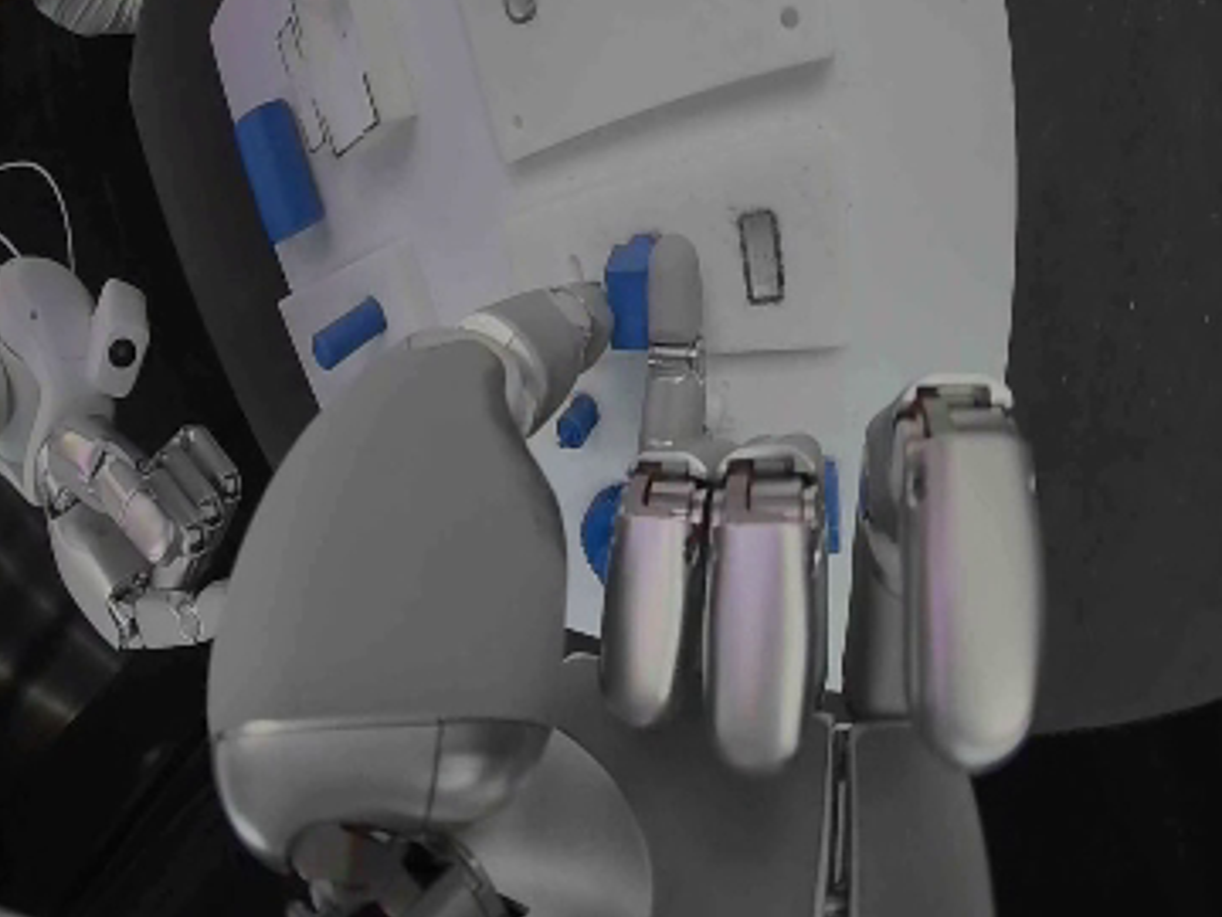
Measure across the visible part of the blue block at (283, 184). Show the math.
Actual span ≈ 5.7 cm
Opposite edges: (258, 109), (298, 229)
Span in pixels = √((298 − 258)² + (229 − 109)²) = 126 px
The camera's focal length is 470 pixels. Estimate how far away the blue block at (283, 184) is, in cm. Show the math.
Distance = focal length × actual span ÷ span in pixels = 470 × 5.7 ÷ 126 = 21.3 cm
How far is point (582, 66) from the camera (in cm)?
13.0
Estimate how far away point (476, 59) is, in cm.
14.4
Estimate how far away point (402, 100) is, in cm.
16.7
